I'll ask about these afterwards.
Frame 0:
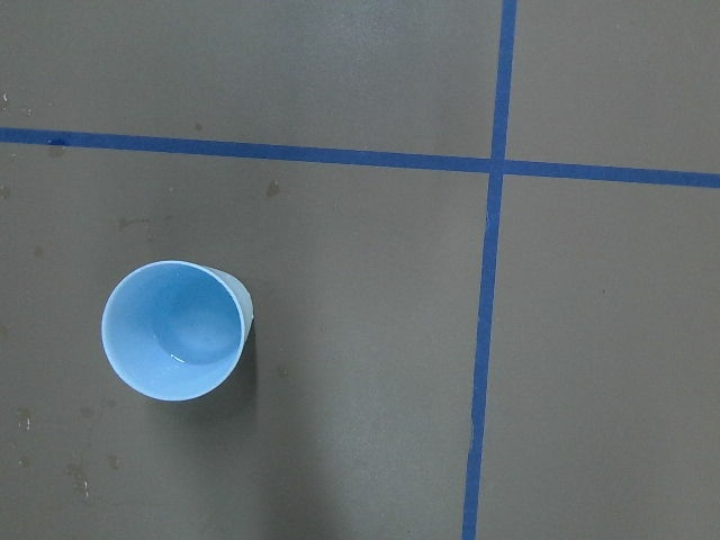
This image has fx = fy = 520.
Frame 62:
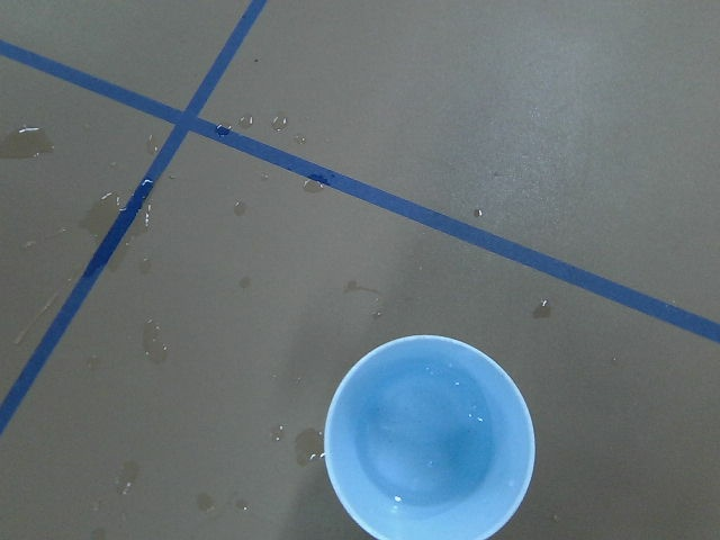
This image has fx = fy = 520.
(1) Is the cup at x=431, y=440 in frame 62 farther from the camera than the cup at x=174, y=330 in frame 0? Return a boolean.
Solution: False
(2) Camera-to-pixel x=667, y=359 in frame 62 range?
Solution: 270 mm.
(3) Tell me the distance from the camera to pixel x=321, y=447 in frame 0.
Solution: 368 mm.
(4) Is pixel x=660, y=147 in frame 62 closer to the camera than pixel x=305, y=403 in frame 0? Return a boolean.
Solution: True
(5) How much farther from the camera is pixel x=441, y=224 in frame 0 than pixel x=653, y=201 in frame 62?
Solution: 67 mm.
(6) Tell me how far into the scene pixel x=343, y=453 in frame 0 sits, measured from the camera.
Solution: 369 mm.
